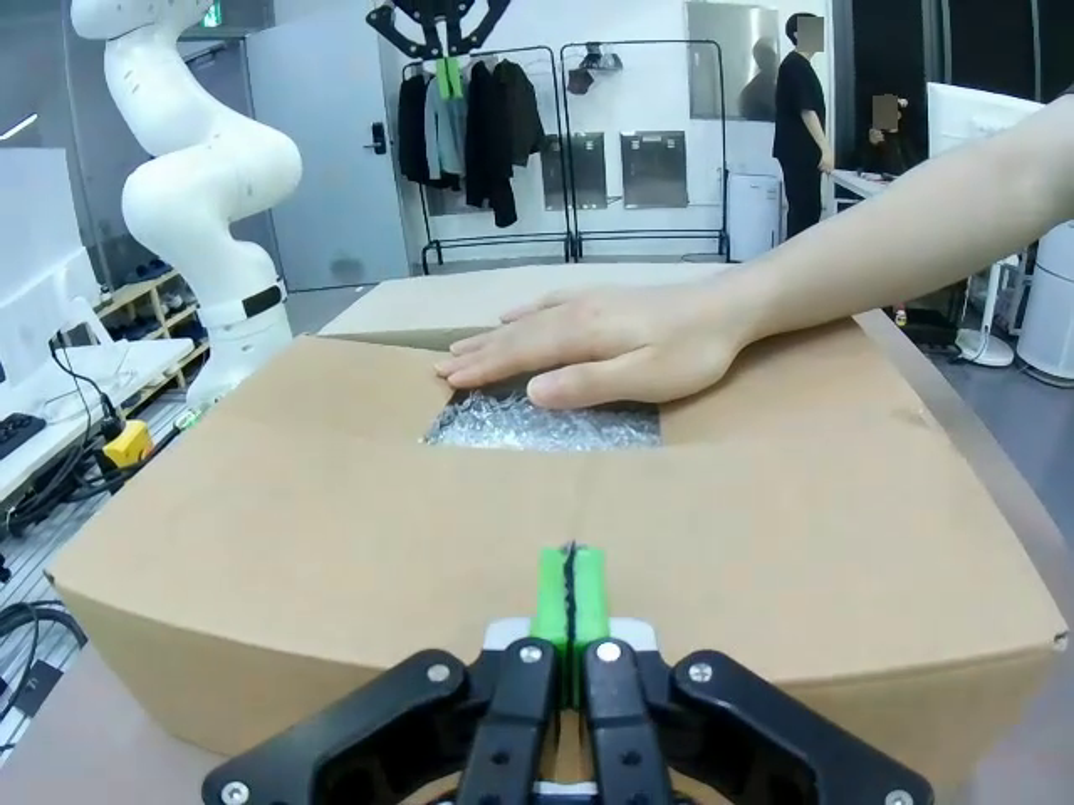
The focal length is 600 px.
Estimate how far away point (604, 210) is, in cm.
385.4
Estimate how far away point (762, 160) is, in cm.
343.7
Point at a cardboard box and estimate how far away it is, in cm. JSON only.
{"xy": [808, 532], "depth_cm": 17.7}
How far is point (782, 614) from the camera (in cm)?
14.8
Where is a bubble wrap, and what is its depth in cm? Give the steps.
Location: (475, 420)
Edge pixels: (439, 417), (657, 428)
Size in pixels = sqrt((657 - 439)**2 + (428 - 417)**2) = 218 px
True size ~ 10.2 cm
Distance from the camera = focal length * true size / size in pixels = 600 * 10.2 / 218 = 28.1 cm
